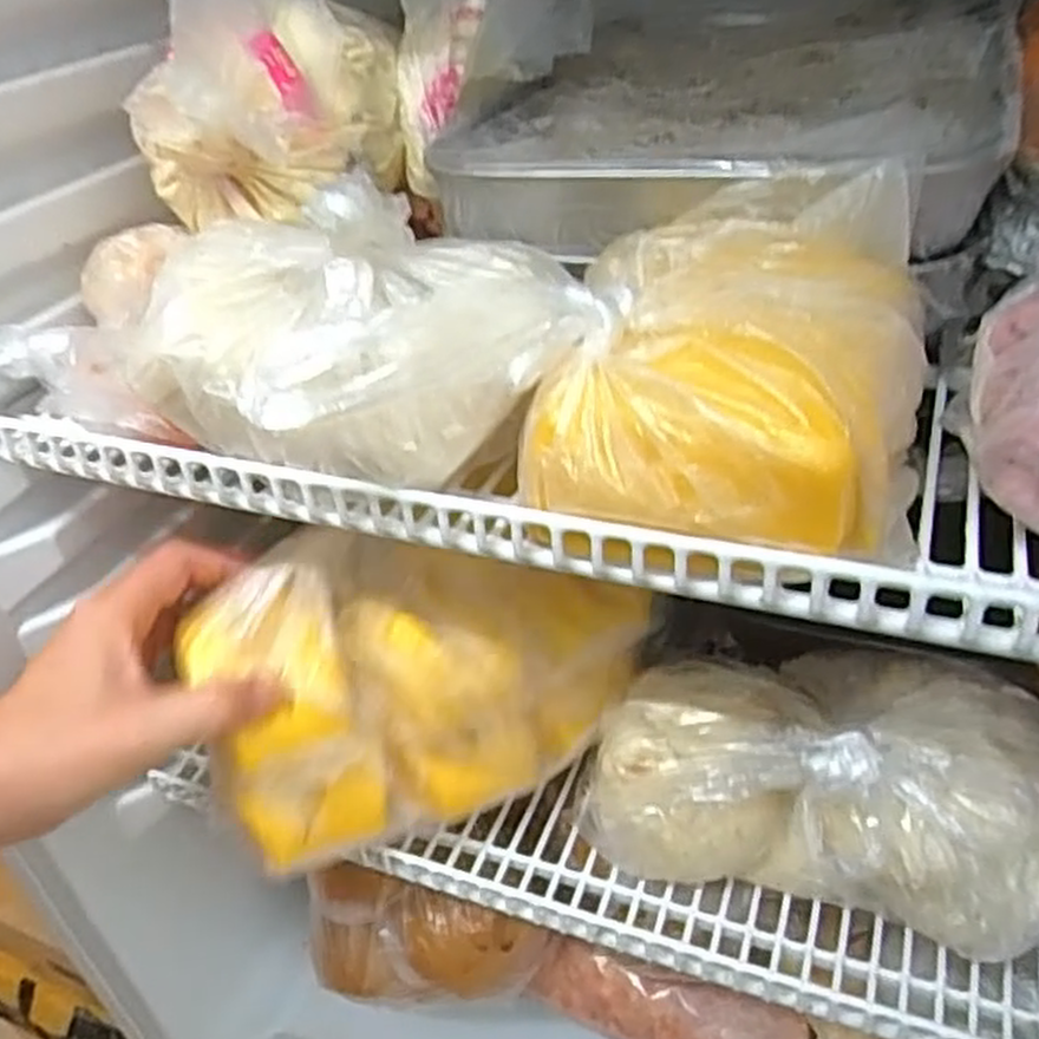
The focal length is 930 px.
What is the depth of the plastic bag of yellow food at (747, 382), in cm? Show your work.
Opposite edges: (533, 395), (922, 395)
True span ≈ 10.8 cm
Span in the image = 922 − 533 = 389 px
Distance = focal length × true span ÷ span in the image = 930 × 10.8 ÷ 389 = 25.8 cm
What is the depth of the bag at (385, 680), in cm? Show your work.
Opposite edges: (176, 632), (649, 632)
True span ≈ 20.0 cm
Span in the image = 649 − 176 = 473 px
Distance = focal length × true span ÷ span in the image = 930 × 20.0 ÷ 473 = 39.3 cm
